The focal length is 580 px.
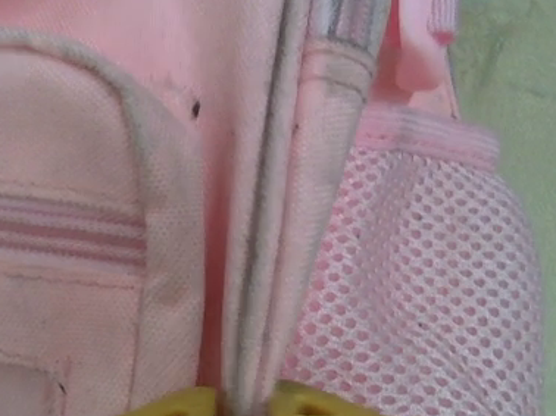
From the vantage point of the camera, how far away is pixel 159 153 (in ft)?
0.305

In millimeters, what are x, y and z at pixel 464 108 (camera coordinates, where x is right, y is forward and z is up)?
(69, 219, 37)

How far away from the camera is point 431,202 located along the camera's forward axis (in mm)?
112

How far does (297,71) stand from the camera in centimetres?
8.9

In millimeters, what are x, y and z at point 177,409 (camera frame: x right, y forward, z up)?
(-14, 80, -28)

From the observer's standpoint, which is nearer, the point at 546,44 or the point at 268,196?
the point at 268,196

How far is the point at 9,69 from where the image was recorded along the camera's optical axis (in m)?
0.099

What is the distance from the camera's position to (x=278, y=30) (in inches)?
3.55

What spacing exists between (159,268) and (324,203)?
2.9cm

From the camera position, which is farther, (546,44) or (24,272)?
(546,44)

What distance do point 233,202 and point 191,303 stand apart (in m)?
0.019

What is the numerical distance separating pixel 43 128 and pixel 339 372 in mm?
67

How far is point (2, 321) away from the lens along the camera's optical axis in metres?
0.114

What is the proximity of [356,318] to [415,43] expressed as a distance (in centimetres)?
5.5

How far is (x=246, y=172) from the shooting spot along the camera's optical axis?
87 millimetres

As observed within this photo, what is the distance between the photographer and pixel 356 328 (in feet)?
0.323

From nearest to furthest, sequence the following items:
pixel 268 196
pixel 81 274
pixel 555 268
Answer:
pixel 268 196, pixel 81 274, pixel 555 268
